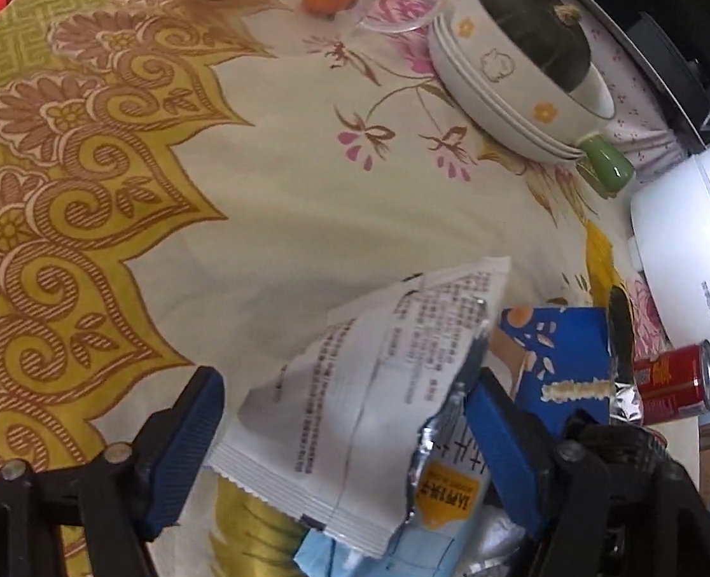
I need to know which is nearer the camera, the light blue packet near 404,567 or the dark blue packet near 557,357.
The light blue packet is closest.
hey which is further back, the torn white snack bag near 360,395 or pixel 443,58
Pixel 443,58 is the more distant one.
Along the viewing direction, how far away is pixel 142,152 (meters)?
Somewhere near 0.139 meters.
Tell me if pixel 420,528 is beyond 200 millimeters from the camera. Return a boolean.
False
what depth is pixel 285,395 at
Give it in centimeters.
10.6 centimeters, roughly.
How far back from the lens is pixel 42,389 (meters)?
It's roughly 0.098 meters from the lens.
